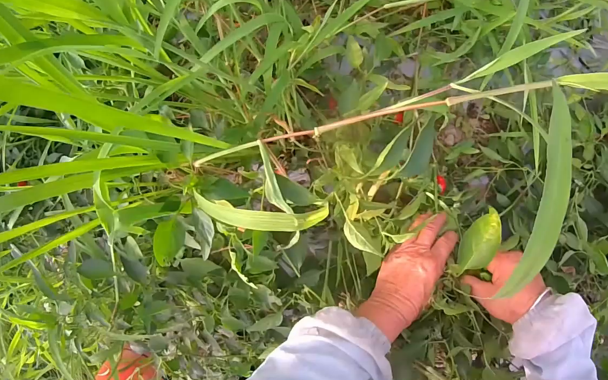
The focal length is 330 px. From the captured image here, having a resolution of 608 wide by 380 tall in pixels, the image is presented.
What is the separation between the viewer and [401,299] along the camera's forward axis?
345 mm

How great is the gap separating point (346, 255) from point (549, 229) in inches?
14.73

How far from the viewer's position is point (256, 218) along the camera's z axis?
0.707 ft

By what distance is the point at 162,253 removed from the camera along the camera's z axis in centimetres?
26.1

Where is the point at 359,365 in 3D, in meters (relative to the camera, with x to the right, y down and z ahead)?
(0.050, 0.170, 0.287)

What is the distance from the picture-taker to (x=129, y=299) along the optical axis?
1.331ft

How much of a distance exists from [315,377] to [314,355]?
0.98 inches

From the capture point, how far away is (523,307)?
0.269 m

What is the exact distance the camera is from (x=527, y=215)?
0.469m

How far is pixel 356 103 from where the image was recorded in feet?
1.203

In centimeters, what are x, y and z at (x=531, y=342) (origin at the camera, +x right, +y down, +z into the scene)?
(22.0, 14.8, 24.4)

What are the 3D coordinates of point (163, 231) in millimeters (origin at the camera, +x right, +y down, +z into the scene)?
(-123, 33, 270)

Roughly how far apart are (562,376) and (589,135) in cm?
41.3

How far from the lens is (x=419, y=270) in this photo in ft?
1.150

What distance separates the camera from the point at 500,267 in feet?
0.988
